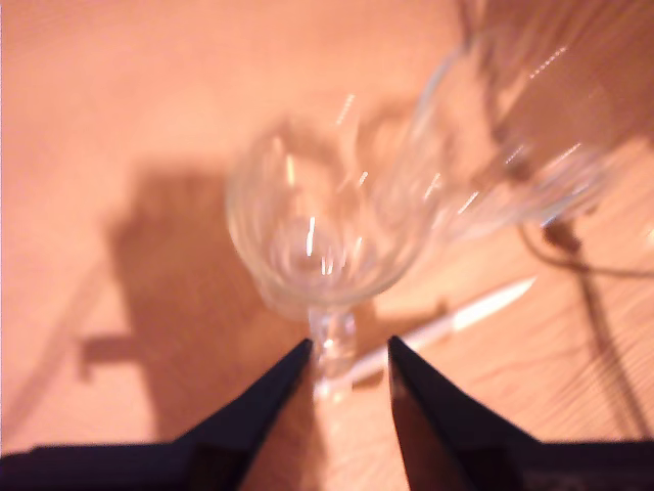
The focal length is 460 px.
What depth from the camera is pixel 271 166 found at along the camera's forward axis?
25.9 cm

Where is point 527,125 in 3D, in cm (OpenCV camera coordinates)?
(11.7, -8.0, 28.7)

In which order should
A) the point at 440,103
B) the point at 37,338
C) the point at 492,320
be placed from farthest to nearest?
the point at 440,103
the point at 492,320
the point at 37,338

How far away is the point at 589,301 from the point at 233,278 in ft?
0.668

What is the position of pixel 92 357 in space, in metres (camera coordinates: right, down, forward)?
(-0.120, 0.050, 0.228)

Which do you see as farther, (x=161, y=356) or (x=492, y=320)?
(x=492, y=320)

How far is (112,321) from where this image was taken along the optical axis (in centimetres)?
23.2

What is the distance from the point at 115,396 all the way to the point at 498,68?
0.286 m

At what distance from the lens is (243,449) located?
0.076 m

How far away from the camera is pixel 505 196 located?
0.276 metres

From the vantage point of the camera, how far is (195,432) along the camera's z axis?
0.084 meters

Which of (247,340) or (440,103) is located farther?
(440,103)

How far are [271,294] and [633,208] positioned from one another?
22.7 cm

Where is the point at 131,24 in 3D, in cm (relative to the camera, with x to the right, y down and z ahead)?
(-11.6, -13.0, 26.1)

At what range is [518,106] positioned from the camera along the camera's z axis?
28.8 cm

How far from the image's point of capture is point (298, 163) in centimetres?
26.1

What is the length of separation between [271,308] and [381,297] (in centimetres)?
6.0

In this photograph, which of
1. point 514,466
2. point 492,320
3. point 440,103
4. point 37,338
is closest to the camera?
point 514,466

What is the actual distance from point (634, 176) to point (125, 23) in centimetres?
31.6

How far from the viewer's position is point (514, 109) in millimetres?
287

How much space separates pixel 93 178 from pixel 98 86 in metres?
0.052

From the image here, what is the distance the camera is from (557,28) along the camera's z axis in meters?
0.303
